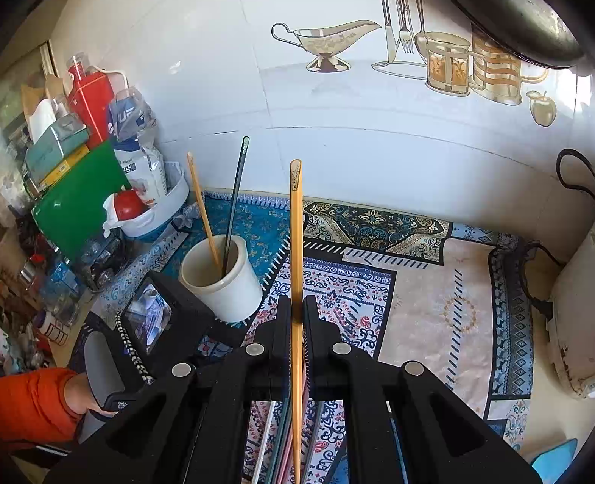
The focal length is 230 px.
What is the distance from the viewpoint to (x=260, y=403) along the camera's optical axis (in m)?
0.230

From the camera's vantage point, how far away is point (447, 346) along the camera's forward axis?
0.760ft

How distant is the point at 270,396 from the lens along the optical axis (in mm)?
65

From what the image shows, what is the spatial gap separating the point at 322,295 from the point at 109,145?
0.587 meters

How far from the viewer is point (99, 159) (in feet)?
1.255

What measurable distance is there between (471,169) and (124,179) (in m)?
0.711

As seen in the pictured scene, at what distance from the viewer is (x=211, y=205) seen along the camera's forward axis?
1.660 feet

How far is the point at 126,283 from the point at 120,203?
0.555 feet

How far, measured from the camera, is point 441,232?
0.984ft

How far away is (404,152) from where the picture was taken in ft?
0.904

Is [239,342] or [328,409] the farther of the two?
[239,342]

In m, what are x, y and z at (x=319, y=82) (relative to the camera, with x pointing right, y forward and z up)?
(0.029, 0.251, 0.205)

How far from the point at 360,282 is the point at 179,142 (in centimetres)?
44.9

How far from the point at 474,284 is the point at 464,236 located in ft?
0.247

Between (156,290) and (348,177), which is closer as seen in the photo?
(156,290)

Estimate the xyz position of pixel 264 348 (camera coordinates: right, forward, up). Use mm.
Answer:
(-12, 77, -38)

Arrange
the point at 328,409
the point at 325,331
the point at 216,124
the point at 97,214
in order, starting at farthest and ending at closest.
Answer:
1. the point at 97,214
2. the point at 216,124
3. the point at 328,409
4. the point at 325,331

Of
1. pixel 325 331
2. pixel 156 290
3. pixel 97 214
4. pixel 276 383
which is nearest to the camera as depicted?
pixel 276 383

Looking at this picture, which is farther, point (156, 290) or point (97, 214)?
point (97, 214)

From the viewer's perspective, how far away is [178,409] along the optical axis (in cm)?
4.7

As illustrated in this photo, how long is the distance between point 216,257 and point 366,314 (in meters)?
0.212

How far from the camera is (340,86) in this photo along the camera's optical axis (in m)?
0.245

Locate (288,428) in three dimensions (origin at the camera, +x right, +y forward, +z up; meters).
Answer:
(-0.009, 0.202, -0.210)
